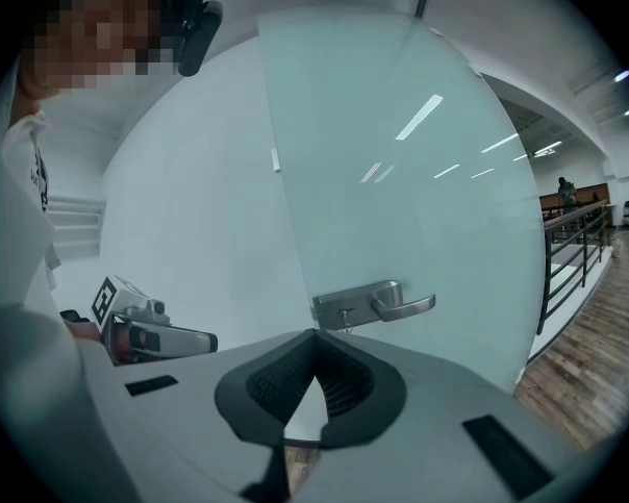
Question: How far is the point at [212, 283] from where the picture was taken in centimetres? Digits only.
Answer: 33.3

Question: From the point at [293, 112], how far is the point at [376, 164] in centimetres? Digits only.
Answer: 23.2

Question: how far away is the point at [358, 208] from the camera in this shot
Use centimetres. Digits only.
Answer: 29.3

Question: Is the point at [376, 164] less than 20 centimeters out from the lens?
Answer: no

